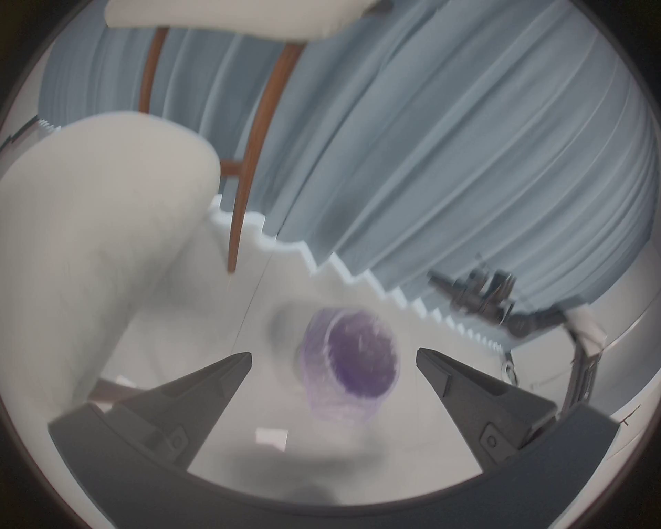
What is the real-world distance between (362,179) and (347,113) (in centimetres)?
21.2

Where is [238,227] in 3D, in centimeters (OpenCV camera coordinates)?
(-22.4, -9.1, 40.5)

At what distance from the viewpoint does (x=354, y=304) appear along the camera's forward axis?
2.495ft

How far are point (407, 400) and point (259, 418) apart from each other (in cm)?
59.2

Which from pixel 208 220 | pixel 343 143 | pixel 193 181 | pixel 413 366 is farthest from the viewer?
pixel 413 366

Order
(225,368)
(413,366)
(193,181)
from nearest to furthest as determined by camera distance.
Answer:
(225,368) → (193,181) → (413,366)

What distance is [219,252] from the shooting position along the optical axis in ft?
1.842

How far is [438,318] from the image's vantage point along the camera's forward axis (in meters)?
1.065

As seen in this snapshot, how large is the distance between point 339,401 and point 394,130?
0.697 m

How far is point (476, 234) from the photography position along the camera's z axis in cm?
60.1

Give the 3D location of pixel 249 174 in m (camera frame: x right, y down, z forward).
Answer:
(-0.150, -0.168, 0.293)

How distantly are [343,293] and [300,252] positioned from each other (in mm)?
257

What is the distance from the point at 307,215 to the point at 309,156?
0.212m

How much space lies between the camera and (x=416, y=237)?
27.05 inches

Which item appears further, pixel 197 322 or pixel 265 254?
pixel 265 254

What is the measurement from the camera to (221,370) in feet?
0.212

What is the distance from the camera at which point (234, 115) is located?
0.409m

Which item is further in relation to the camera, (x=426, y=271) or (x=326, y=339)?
(x=426, y=271)

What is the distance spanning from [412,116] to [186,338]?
2.790 feet

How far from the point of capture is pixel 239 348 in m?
0.442

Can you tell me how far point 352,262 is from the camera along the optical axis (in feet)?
2.568

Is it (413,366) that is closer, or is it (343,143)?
(343,143)

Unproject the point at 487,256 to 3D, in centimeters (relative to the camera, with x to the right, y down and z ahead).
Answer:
(66.5, -3.3, 60.1)
